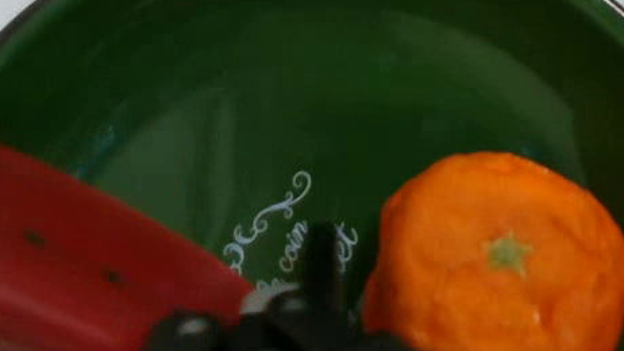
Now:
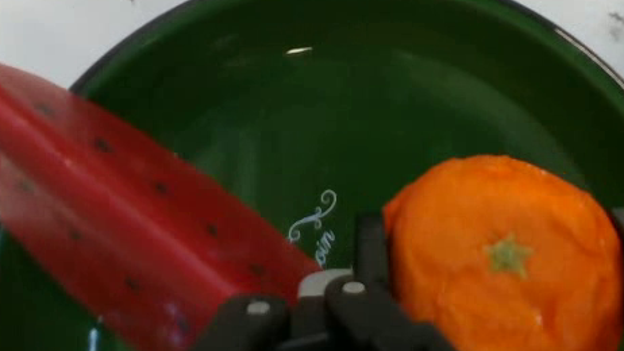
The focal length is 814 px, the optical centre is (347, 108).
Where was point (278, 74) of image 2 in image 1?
[243, 31]
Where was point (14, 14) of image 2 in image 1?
out of view
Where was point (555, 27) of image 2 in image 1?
out of view
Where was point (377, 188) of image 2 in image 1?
[362, 164]
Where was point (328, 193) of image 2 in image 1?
[301, 176]
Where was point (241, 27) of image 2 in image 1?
out of view
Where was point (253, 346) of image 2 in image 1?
on the gripper
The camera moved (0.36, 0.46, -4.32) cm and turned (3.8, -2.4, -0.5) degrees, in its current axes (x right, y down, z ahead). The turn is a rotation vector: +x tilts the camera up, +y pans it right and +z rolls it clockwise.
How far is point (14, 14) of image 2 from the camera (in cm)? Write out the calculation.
In image 1: out of view, so can't triangulate
Depth by eye ≈ 31.6 cm
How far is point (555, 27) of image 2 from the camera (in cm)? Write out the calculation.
In image 1: out of view, so can't triangulate
Depth by eye ≈ 26.5 cm
